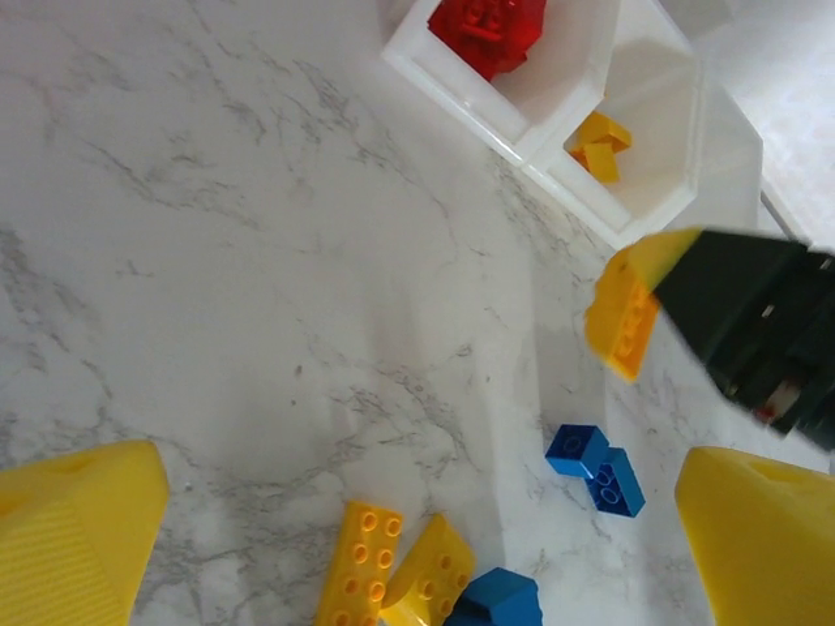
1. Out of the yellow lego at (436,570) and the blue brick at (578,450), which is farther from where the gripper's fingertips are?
blue brick
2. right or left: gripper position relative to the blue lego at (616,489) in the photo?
left
